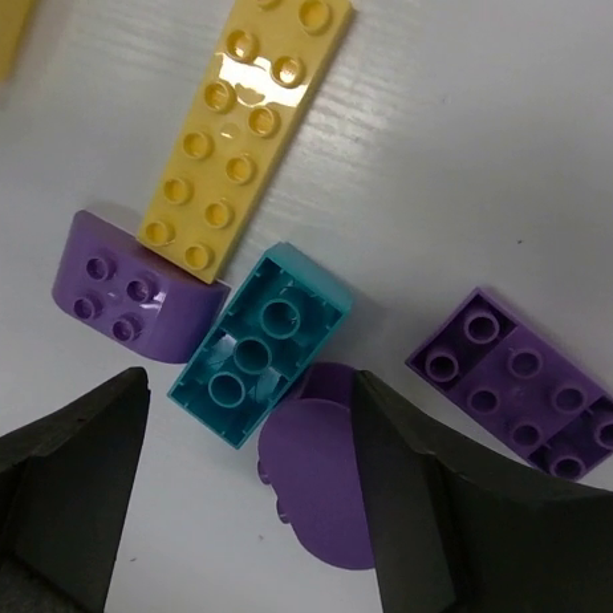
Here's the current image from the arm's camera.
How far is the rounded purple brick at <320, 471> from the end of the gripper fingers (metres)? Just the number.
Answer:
0.039
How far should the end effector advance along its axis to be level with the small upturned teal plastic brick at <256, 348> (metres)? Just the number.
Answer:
0.020
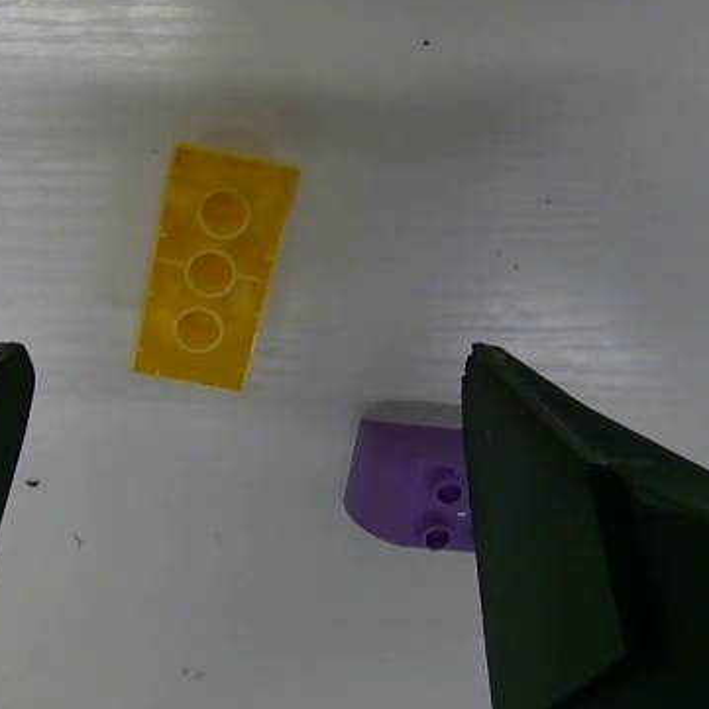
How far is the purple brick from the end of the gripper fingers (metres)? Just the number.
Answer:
0.100
